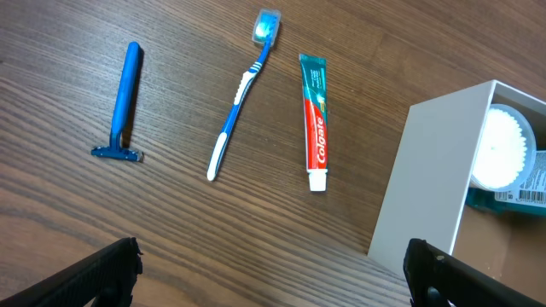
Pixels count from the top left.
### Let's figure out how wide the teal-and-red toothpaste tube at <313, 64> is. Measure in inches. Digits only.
0.9

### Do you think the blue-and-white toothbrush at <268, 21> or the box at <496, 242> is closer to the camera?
blue-and-white toothbrush

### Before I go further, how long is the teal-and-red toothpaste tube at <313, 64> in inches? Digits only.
5.6

